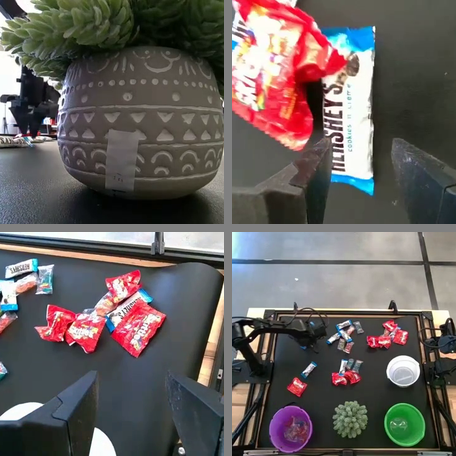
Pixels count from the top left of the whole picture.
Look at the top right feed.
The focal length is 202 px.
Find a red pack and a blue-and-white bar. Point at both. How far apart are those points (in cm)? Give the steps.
Red pack: at (267, 81), depth ≈ 10.5 cm
Blue-and-white bar: at (351, 106), depth ≈ 11.2 cm
Gap across the image ≈ 4.6 cm
Depth gap = 11.2 - 10.5 = 0.7 cm
Total distance = √(gap across the image² + depth gap²) = √(4.6² + 0.7²) = 4.7 cm
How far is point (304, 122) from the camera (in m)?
0.115
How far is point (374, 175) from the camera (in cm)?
12.5
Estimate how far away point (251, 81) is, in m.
0.107
